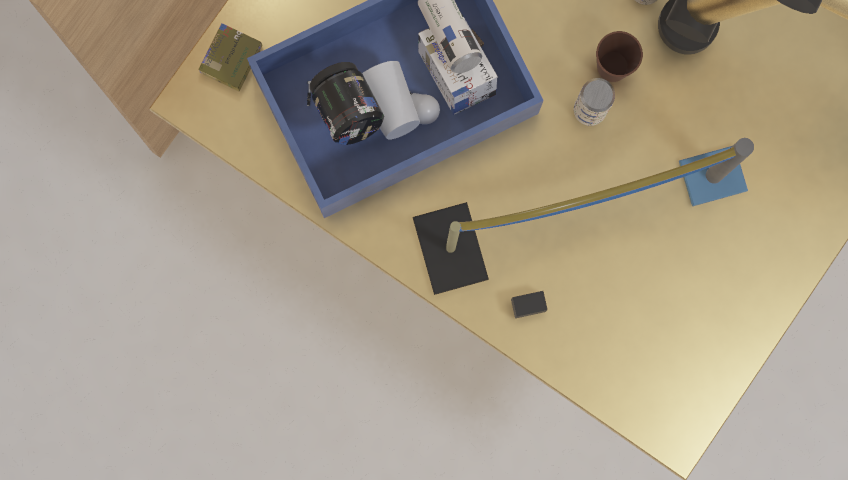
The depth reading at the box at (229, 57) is 3.15 meters.
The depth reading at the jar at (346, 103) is 3.00 meters.
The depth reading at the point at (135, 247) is 3.95 meters.
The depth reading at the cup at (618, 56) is 3.18 meters.
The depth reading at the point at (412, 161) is 3.04 meters.
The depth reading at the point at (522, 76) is 3.08 meters.
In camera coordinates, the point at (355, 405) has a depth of 3.92 meters.
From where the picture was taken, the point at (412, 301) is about 3.95 meters away.
